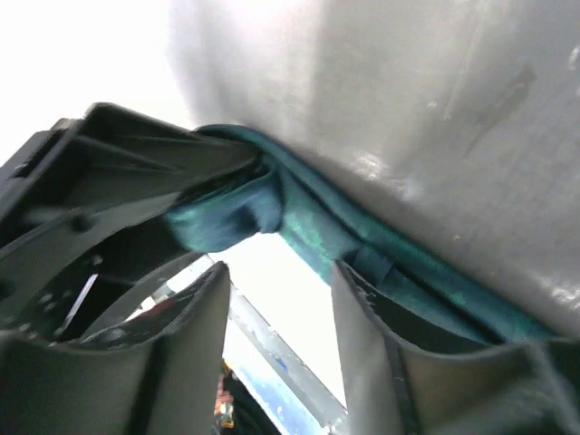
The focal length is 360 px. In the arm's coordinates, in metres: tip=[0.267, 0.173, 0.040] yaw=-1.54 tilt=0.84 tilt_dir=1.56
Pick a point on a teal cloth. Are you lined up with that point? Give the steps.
Teal cloth: at (283, 197)
Where the gripper would land if lowered vertically: (316, 242)
Error right in the image ≈ -0.026 m
Error up in the image ≈ 0.009 m
Image right, in the arm's axes = (cos(yaw), sin(yaw)) = (cos(-1.54), sin(-1.54)) = (0.031, -1.000)
Image up, in the arm's axes = (-sin(yaw), cos(yaw)) = (1.000, 0.031)
Move = error right × image right + error up × image up = -0.026 × (0.031, -1.000) + 0.009 × (1.000, 0.031) = (0.008, 0.026) m
Goal = tip + move = (0.267, 0.173) + (0.008, 0.026) = (0.275, 0.199) m
Length of the move = √(0.008² + 0.026²) = 0.027 m
Lined up (within 0.02 m)? 0.027 ≥ 0.02, so no
